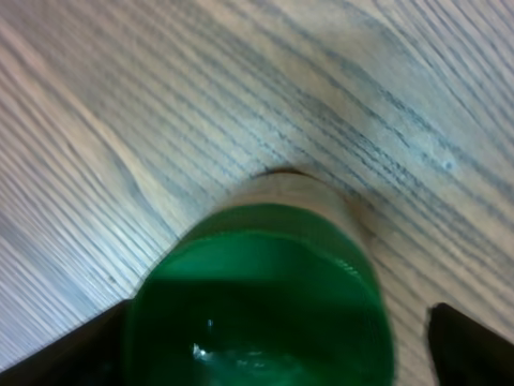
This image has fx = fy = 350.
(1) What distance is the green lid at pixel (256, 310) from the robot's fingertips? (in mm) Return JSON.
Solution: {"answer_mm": 27}
